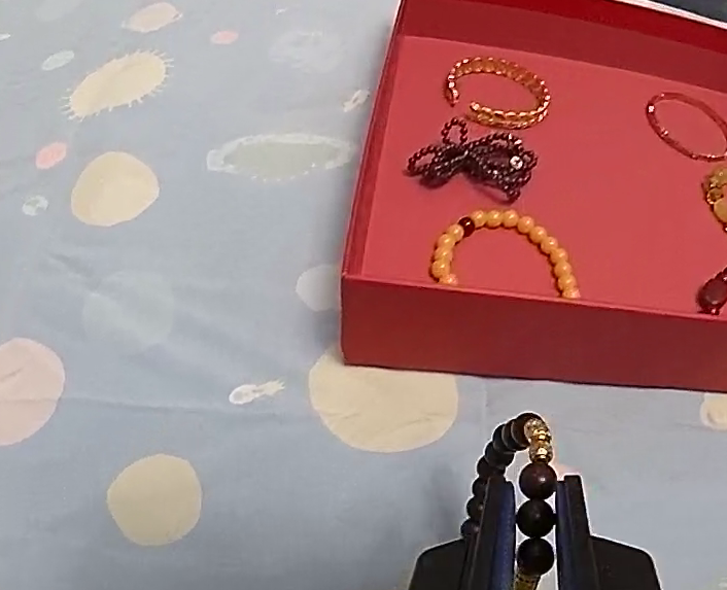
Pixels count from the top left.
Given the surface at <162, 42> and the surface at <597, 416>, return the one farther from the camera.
The surface at <162, 42>

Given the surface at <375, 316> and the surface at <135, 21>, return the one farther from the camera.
The surface at <135, 21>

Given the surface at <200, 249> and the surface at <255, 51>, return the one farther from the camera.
The surface at <255, 51>

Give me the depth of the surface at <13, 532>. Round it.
8 inches

